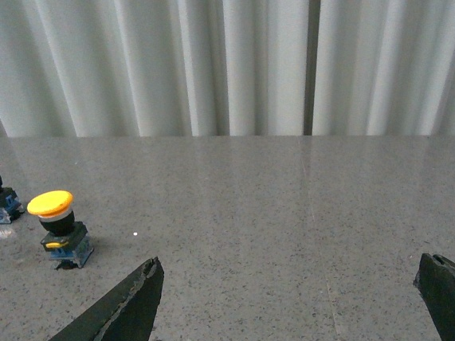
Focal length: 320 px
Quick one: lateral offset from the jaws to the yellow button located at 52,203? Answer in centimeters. left: 20.4 centimeters
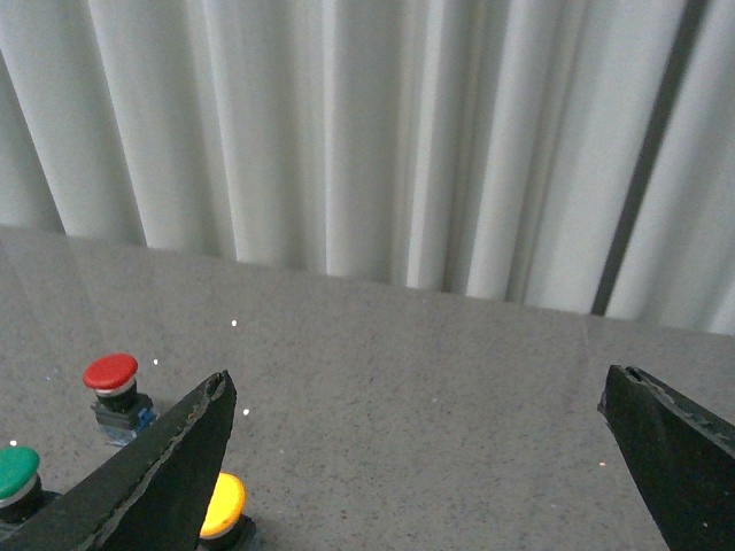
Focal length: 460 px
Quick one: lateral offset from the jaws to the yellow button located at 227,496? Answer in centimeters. left: 9.2 centimeters
